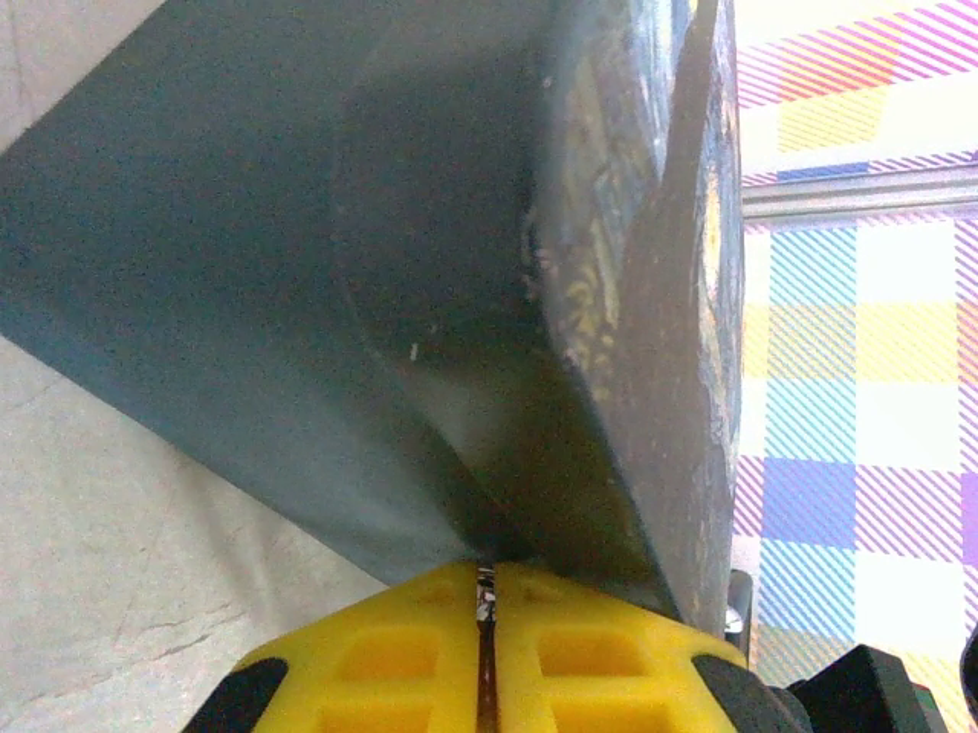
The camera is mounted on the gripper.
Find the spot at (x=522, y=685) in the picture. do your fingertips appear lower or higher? higher
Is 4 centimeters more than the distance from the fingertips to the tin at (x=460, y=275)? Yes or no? no
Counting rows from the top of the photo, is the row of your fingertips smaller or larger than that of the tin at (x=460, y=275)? larger
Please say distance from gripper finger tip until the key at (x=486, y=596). 1.5 centimeters
